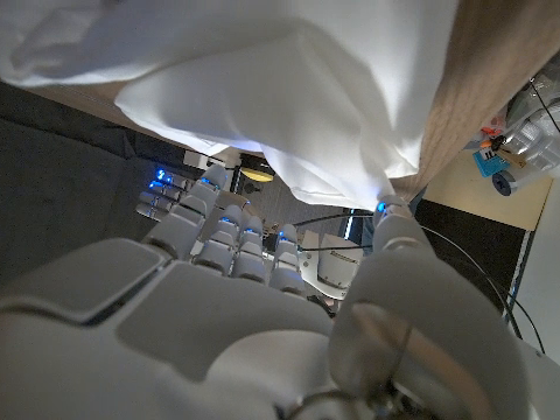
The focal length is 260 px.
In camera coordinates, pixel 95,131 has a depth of 736 millimeters.
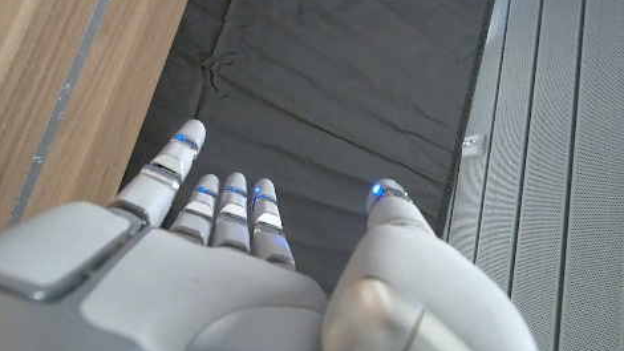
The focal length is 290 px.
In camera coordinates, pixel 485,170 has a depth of 1758 millimeters.
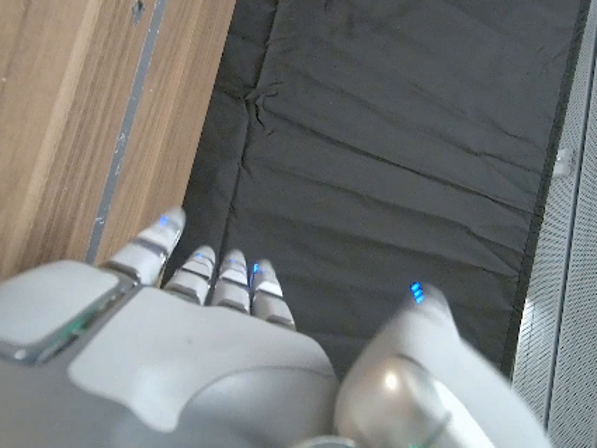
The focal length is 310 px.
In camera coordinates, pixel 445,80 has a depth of 764 millimeters.
